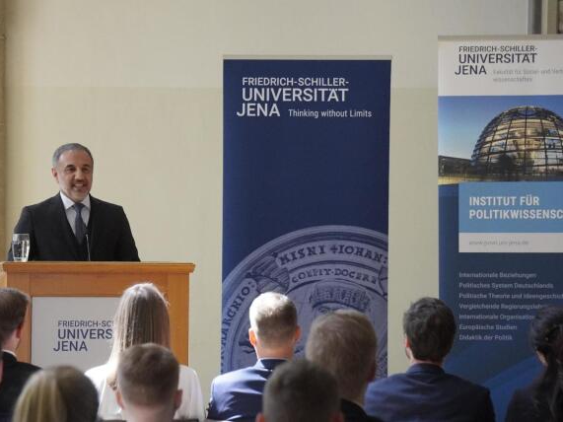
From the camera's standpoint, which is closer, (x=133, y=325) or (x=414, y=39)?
(x=133, y=325)

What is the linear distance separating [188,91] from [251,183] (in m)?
4.35

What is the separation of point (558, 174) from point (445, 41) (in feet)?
3.15

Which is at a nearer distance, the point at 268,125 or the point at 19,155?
the point at 268,125

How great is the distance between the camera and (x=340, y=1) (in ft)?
47.1

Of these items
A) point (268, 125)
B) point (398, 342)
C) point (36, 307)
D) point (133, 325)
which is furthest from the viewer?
point (398, 342)

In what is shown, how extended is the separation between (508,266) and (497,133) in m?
0.73

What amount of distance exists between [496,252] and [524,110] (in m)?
0.78

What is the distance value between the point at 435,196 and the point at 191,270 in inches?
249

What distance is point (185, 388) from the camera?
6739 mm

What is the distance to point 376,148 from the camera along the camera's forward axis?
10.1 meters

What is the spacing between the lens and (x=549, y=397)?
6.55m

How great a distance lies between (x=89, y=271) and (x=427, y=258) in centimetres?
653

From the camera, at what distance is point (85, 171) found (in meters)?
9.69

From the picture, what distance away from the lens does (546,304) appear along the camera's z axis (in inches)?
407

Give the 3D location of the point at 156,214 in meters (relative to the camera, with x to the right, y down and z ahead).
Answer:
(-0.95, 0.03, 14.42)

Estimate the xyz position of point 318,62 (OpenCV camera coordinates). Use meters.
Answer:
(0.20, -0.78, 10.04)

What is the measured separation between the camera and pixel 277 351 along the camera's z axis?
694 cm

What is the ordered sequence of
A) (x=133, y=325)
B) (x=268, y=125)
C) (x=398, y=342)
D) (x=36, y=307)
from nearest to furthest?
(x=133, y=325) → (x=36, y=307) → (x=268, y=125) → (x=398, y=342)

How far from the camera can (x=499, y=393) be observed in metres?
10.4

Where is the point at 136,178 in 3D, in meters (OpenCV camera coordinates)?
(-1.10, -0.24, 14.44)

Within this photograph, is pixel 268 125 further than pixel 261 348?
Yes

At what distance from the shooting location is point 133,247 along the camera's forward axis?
995 cm
